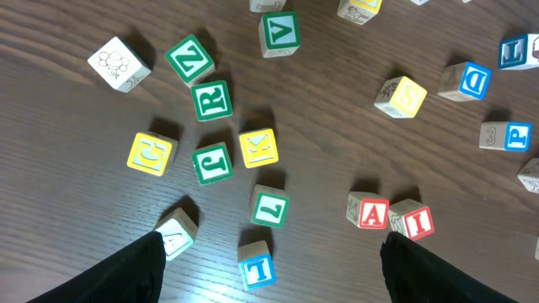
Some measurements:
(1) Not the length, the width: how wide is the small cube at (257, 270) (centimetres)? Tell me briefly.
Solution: From the image, the width of the small cube at (257, 270) is estimated at 2.9 cm.
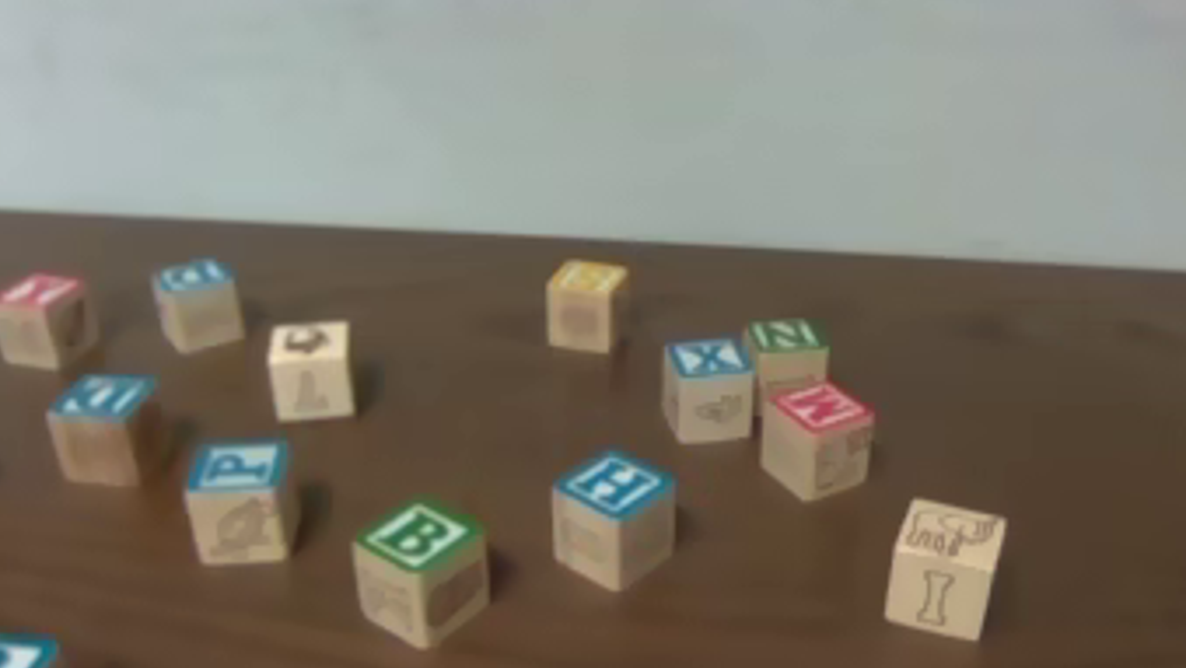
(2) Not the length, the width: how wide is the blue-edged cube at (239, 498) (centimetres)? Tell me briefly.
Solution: From the image, the width of the blue-edged cube at (239, 498) is estimated at 3.4 cm.
